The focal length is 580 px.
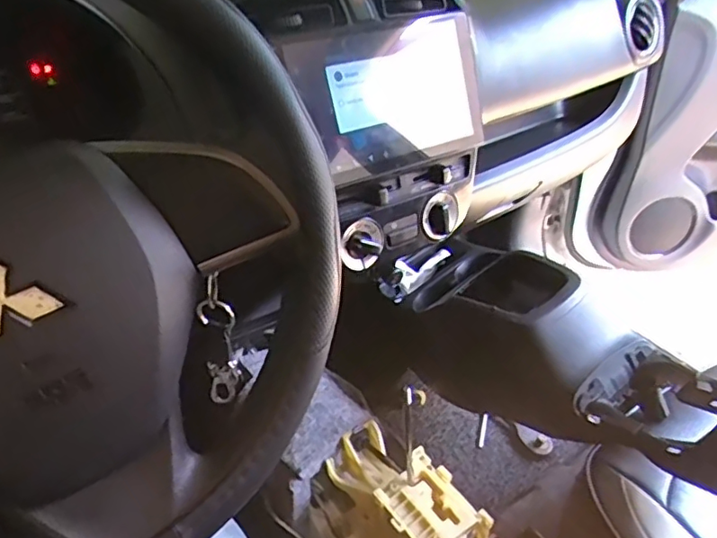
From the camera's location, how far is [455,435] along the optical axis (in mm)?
1008

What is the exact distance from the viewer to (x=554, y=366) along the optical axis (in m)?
0.715

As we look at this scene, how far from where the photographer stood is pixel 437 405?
1.046 m

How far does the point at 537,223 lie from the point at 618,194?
16.1cm

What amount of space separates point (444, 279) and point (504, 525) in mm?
382

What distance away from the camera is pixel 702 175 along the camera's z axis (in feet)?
3.936

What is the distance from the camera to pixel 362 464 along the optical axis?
2.573ft

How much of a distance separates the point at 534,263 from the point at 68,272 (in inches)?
26.10

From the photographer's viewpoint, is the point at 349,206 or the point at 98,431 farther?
the point at 349,206

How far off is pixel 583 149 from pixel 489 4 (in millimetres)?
299

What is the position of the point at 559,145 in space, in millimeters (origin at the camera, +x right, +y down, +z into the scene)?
(334, -206, 971)

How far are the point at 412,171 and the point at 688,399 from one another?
412 millimetres

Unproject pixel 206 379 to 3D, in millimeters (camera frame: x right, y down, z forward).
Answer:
(-143, 104, 549)

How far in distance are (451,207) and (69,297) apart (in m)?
0.412

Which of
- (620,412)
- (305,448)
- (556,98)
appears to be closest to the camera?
(620,412)

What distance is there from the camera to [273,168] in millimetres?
343

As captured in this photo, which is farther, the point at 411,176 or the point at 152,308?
the point at 411,176

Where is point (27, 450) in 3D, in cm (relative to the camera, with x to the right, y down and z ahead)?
(-15.9, 8.7, 28.0)

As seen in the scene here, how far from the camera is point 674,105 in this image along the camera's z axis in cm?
97.5

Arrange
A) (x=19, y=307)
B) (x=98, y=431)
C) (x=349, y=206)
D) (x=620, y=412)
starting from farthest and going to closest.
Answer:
(x=620, y=412) → (x=349, y=206) → (x=98, y=431) → (x=19, y=307)

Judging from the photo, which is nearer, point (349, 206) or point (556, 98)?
point (349, 206)

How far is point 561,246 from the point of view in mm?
1347

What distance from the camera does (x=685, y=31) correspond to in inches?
37.23
